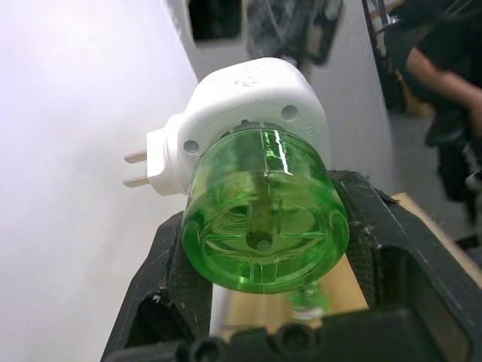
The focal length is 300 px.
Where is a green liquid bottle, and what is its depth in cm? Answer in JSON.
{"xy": [265, 225], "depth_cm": 7.2}
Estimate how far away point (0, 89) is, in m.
0.26
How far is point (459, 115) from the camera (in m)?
0.93
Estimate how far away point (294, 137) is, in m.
0.08
